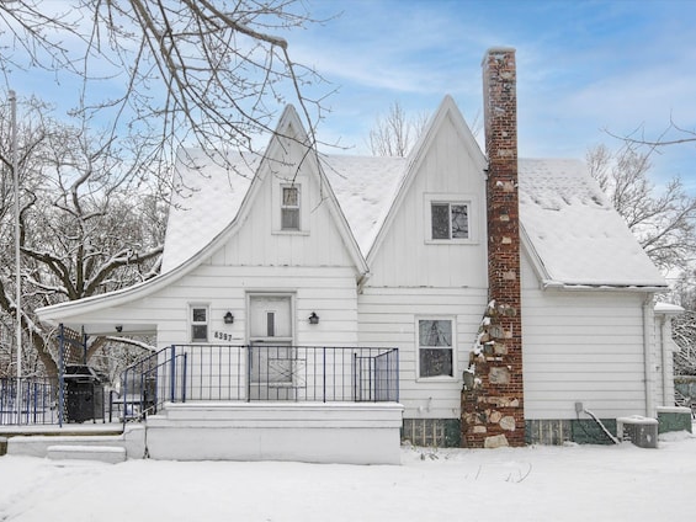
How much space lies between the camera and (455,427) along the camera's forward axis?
17052 mm

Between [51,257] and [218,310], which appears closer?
[218,310]

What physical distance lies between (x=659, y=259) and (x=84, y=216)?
75.7 ft

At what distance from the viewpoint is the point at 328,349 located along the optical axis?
15419 millimetres

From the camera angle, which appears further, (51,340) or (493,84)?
(51,340)

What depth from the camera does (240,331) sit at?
1536 cm

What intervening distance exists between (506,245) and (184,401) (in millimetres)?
7072

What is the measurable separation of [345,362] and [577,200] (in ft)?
25.2

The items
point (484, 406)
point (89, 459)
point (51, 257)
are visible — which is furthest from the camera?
point (51, 257)

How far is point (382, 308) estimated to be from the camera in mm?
17163

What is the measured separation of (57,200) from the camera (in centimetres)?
2609

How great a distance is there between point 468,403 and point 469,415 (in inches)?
9.6

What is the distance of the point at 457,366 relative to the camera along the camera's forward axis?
1721cm

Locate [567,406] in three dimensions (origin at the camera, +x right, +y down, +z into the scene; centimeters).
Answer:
(445, 296, 1750)

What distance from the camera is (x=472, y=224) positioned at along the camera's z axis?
57.8ft

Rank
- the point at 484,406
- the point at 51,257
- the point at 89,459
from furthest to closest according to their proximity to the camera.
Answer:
the point at 51,257
the point at 484,406
the point at 89,459

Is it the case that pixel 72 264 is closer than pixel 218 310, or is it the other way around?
pixel 218 310

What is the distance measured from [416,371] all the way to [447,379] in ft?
2.11

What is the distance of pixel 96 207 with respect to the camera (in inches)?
1114

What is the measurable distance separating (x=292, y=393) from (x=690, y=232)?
2584 cm

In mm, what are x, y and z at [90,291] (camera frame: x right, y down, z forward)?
(-7598, 891, 25290)

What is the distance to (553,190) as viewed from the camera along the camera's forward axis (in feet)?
66.2

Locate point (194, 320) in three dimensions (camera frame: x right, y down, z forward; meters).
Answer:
(-2.74, 1.06, 15.27)
